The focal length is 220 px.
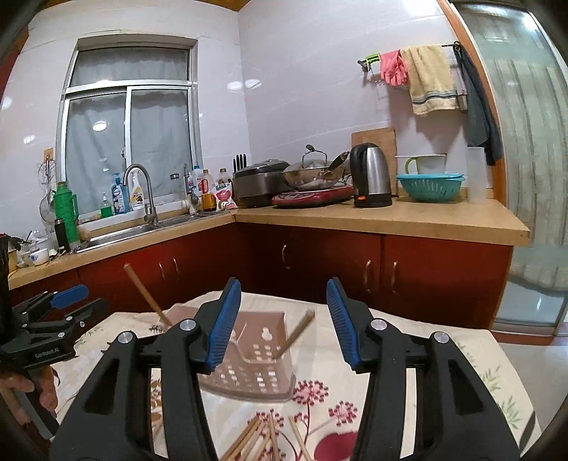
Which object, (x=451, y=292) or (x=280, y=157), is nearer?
(x=451, y=292)

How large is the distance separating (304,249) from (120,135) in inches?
60.33

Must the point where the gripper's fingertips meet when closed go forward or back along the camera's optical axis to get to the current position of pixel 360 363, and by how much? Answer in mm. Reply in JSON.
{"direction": "back", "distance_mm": 66}

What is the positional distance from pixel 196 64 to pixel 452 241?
2.032 metres

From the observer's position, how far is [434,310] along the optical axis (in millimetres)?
476

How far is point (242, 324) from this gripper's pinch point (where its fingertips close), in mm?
207

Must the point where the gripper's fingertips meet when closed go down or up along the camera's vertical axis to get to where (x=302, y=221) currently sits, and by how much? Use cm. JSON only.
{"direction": "up", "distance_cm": 6.0}

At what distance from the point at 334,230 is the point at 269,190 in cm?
55.9

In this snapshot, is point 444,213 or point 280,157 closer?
point 444,213

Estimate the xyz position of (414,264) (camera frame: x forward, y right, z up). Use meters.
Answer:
(0.506, 0.346, -0.095)

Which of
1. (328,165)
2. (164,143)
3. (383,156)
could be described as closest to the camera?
(383,156)

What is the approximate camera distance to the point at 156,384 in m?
0.278

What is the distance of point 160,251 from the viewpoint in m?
0.810

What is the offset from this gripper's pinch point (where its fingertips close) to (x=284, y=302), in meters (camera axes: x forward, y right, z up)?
(0.467, -0.001, -0.173)

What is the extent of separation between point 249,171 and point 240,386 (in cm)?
102.4

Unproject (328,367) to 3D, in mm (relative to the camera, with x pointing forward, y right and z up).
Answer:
(323, 77, -245)

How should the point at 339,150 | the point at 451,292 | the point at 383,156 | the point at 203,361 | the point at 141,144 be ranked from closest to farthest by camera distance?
the point at 203,361, the point at 451,292, the point at 383,156, the point at 339,150, the point at 141,144

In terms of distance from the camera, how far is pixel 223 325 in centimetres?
8.5

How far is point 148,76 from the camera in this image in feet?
4.071

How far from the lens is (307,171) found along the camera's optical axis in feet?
3.067

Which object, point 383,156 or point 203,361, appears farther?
point 383,156

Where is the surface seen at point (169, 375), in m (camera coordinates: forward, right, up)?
(0.050, -0.036, -0.046)

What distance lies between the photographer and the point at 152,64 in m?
1.226

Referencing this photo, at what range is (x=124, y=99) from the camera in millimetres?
1117

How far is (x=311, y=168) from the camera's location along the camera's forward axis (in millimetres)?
922

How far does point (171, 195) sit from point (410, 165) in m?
1.538

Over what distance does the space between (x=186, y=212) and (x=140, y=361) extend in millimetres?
1457
